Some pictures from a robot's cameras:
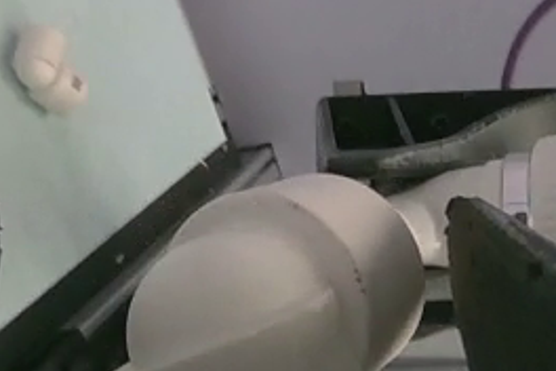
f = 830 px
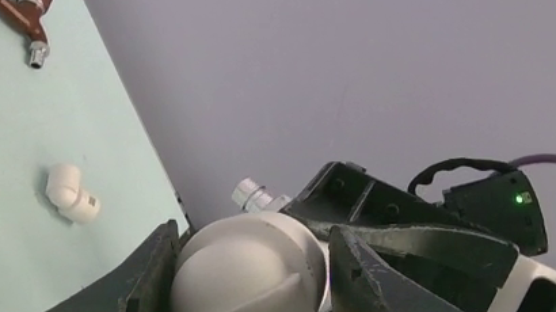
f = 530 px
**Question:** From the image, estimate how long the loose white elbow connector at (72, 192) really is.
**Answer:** 7.3 centimeters.

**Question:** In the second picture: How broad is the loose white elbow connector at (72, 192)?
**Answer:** 3.5 centimeters.

